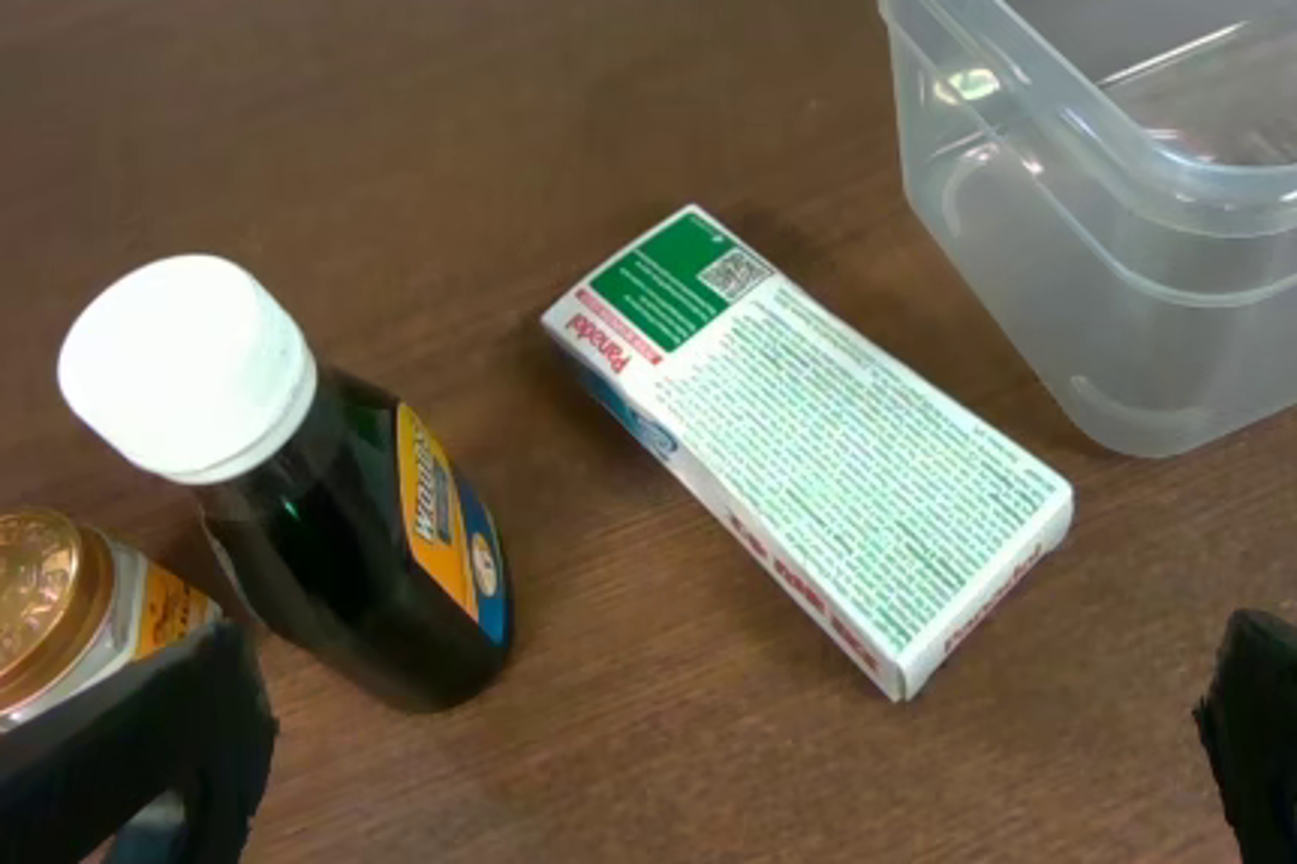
Size comparison in the real world: which is bigger, the bottle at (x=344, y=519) or the white cap at (x=185, y=350)?
(A) the white cap (B) the bottle
Answer: B
With the gripper camera view in mind, would the box at (x=886, y=504) be wider than 3 inches?
(A) No (B) Yes
Answer: A
When the box at (x=886, y=504) is moved to the bottle, does it go right or left in the photo?
(A) left (B) right
Answer: A
If the box at (x=886, y=504) had to go to where the white cap at (x=185, y=350) is, what would the move be in the camera's left/right, up/down and forward/back directions?
(A) 4.2 inches to the right / 1.3 inches up / 2.4 inches back (B) 4.2 inches to the right / 1.3 inches down / 2.4 inches back (C) 4.2 inches to the left / 1.3 inches up / 2.4 inches back (D) 4.2 inches to the left / 1.3 inches down / 2.4 inches back
Answer: C
can you tell me if the bottle is down or up from the white cap at (x=185, y=350) in the picture?
(A) down (B) up
Answer: A
